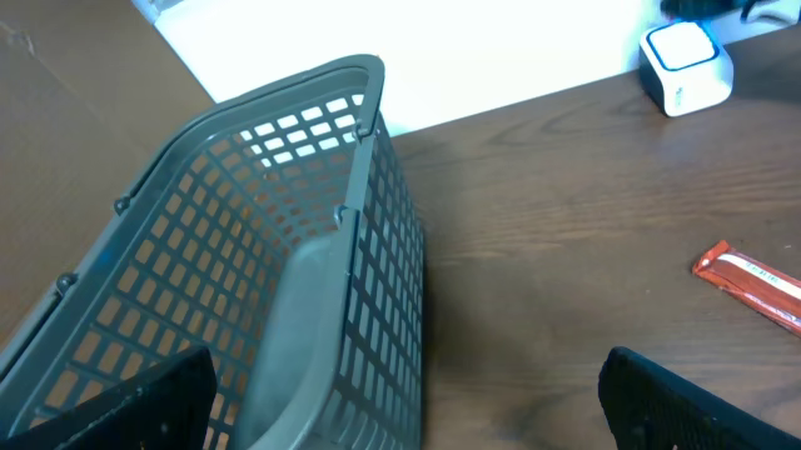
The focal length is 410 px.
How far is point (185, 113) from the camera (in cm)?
72.4
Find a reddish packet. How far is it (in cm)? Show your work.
Position in the image: (757, 285)
Edge pixels: (745, 303), (767, 266)
Span in pixels = sqrt((767 - 745)^2 + (303 - 266)^2) = 43 px
Real span: about 4.2 cm
Depth = focal length * real span / span in pixels = 410 * 4.2 / 43 = 40.0 cm
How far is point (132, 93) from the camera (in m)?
0.627
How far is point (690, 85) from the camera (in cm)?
55.3
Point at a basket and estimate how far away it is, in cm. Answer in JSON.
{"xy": [252, 261], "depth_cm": 59.9}
